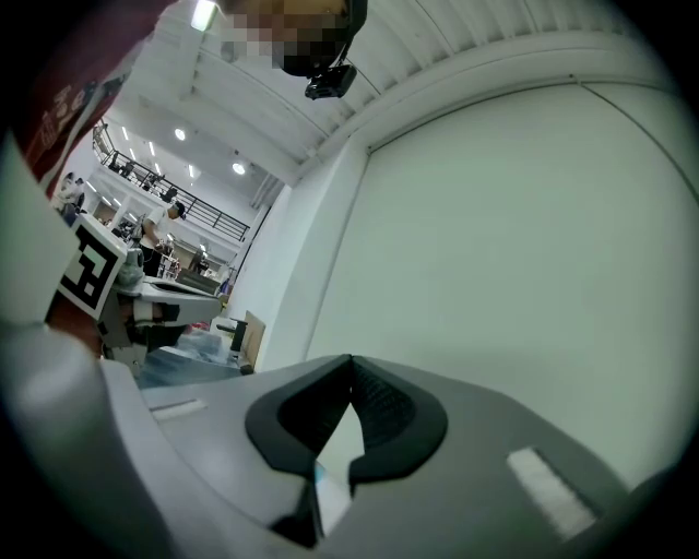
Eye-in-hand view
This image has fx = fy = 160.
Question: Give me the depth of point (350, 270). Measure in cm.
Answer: 80.2

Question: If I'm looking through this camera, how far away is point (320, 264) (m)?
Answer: 0.895

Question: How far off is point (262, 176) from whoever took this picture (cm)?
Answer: 473.5

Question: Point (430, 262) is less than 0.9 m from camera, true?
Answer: yes

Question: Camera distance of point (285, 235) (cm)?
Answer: 116.6

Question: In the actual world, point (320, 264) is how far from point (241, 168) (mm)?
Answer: 5970

